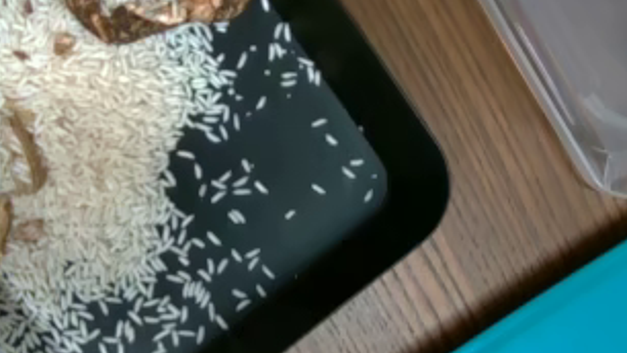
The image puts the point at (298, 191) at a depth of 10.7 inches.
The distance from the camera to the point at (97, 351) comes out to 10.0 inches.
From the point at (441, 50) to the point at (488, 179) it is 2.3 inches.
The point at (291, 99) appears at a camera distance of 10.6 inches.
